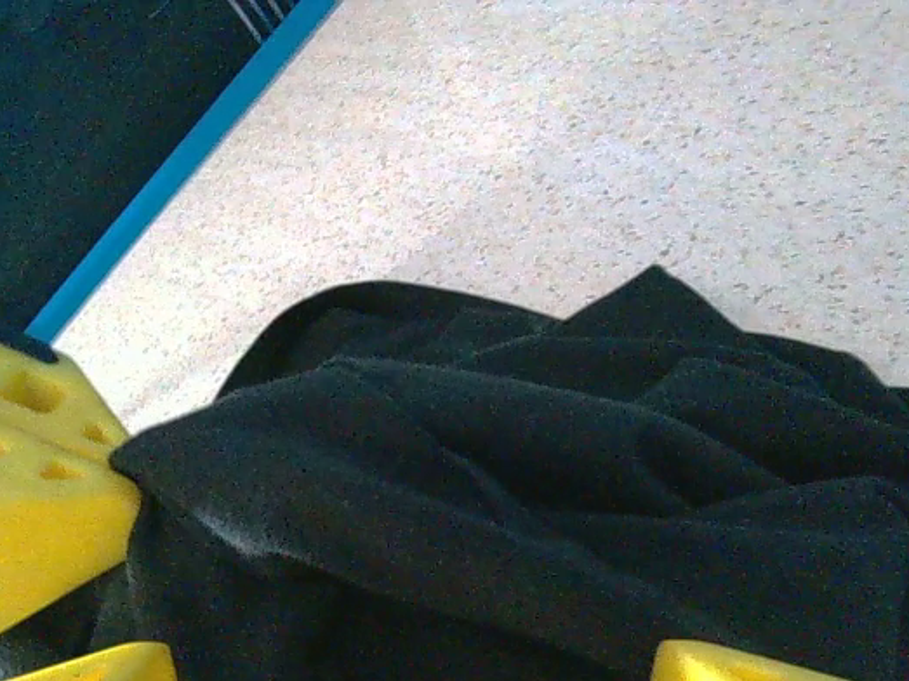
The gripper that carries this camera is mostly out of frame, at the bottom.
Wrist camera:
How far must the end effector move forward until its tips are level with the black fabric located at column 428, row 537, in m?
0.03 metres from the fingertips.
